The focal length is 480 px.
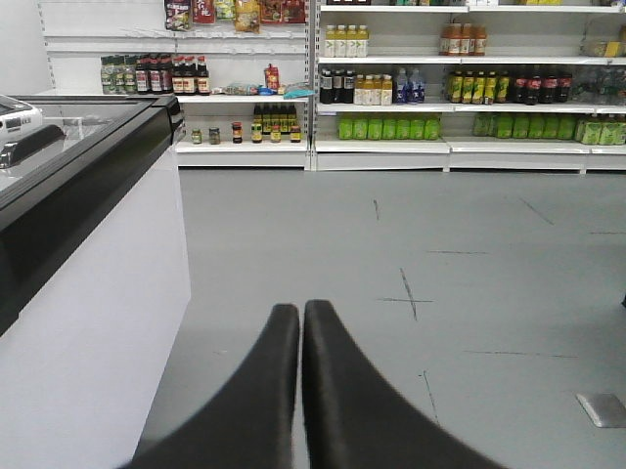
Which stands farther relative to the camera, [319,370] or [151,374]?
[151,374]

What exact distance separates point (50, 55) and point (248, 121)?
1.418m

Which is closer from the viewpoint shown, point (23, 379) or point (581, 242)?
point (23, 379)

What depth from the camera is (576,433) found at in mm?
1261

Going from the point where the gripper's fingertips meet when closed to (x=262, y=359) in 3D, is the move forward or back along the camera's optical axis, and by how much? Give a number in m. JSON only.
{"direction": "back", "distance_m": 0.032}

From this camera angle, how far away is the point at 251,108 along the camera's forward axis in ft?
11.355

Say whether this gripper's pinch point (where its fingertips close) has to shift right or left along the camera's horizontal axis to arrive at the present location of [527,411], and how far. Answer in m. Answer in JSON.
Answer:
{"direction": "right", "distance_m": 0.614}

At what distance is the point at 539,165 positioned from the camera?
10.649ft

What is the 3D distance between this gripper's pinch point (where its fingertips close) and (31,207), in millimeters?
455

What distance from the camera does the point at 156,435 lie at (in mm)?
1246

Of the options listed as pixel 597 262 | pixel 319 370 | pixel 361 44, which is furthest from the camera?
pixel 361 44

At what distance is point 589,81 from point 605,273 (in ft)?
6.073

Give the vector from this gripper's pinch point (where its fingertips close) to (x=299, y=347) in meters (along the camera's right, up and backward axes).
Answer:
(-0.001, 0.002, 0.020)

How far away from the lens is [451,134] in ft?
11.659

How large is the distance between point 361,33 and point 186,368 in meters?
2.351

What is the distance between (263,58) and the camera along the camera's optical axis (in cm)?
337.5

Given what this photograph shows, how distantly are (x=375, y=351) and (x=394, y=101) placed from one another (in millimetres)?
2127

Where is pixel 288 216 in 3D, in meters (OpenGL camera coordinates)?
(-0.072, -0.017, -2.544)

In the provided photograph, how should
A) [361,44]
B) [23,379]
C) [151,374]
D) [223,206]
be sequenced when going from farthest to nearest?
[361,44] > [223,206] > [151,374] > [23,379]

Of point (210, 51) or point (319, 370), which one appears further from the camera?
point (210, 51)

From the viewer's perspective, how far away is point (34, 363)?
19.94 inches

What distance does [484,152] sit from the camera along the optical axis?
3212mm

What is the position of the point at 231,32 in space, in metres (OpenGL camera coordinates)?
(-0.474, 1.221, -3.283)

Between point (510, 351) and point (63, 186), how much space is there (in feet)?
4.758

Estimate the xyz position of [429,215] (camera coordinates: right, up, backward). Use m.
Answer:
(0.681, -0.012, -2.574)

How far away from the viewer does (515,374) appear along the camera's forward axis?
1.460 metres

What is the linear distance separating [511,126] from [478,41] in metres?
0.638
